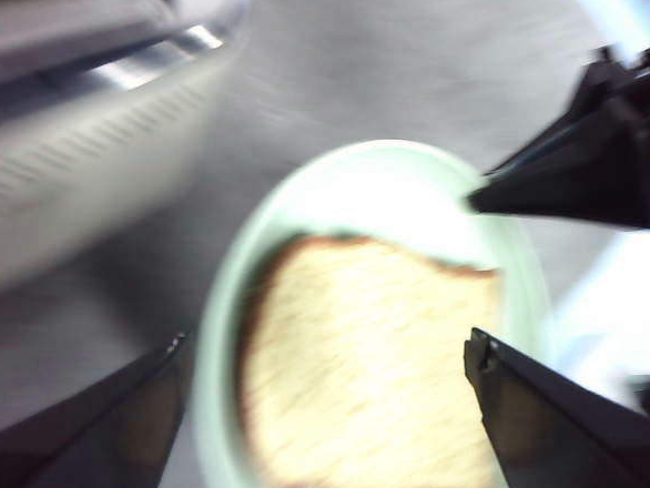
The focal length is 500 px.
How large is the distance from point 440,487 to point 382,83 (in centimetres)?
38.1

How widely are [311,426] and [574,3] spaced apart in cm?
71.7

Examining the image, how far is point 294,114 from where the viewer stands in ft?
1.458

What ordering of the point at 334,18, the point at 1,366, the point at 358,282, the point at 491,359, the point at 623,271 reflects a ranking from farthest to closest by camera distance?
the point at 623,271 > the point at 334,18 > the point at 1,366 > the point at 358,282 > the point at 491,359

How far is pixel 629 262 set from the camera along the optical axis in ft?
1.823

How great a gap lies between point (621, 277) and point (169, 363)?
0.558m

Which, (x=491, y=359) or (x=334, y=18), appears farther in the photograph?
(x=334, y=18)

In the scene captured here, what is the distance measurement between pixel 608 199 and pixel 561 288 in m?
0.295

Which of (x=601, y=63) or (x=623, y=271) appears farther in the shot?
(x=623, y=271)

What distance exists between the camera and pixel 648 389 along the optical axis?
494 mm

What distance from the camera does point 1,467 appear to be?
66mm

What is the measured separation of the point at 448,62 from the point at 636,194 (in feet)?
1.197

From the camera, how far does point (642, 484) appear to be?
69 millimetres

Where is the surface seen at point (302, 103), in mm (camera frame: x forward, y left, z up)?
(452, 20, 126)

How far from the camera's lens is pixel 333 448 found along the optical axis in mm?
208

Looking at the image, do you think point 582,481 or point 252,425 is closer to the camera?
point 582,481

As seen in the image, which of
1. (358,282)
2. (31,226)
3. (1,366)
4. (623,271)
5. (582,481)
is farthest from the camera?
(623,271)

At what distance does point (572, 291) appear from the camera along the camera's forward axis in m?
0.507

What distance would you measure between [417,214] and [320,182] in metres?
0.064

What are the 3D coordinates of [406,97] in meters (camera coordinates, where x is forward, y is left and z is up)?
(0.505, -0.082, 0.148)

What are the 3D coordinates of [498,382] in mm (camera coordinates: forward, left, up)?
(111, -38, -31)

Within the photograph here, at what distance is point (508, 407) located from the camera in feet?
0.353

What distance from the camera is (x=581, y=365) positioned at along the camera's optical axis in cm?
47.8
